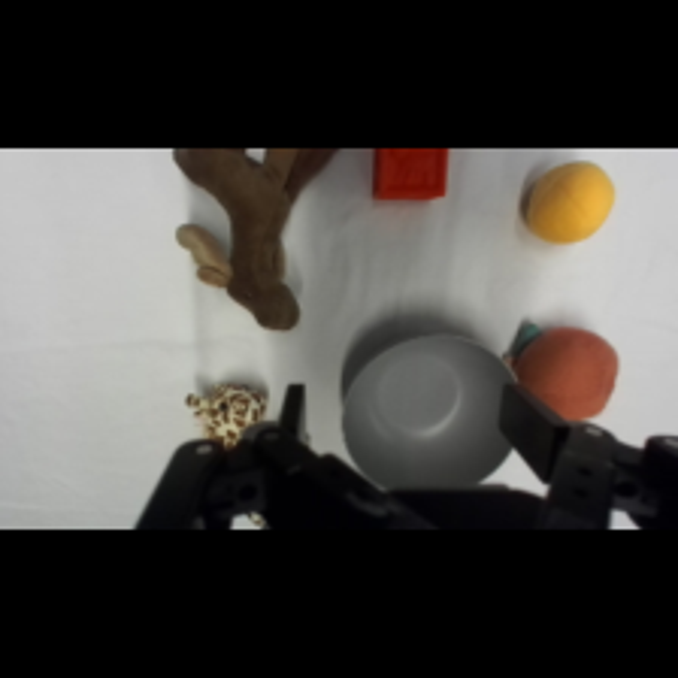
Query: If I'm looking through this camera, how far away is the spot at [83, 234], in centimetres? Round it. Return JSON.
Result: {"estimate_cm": 36}
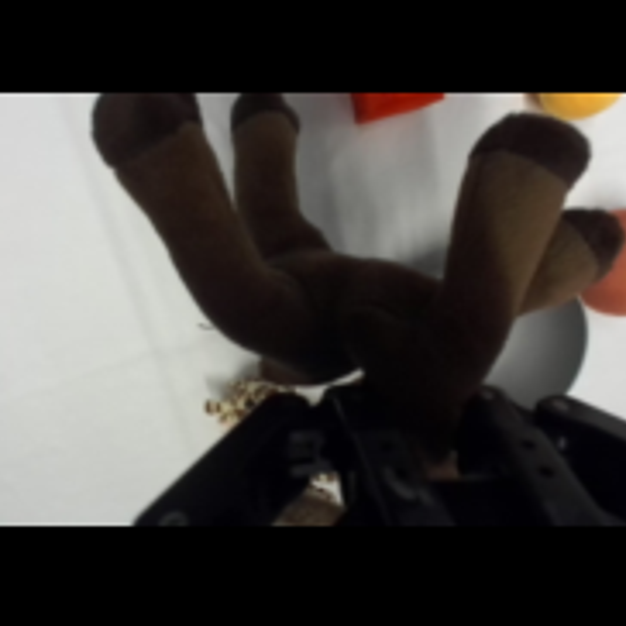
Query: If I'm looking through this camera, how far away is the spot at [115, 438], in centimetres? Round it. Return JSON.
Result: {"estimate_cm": 42}
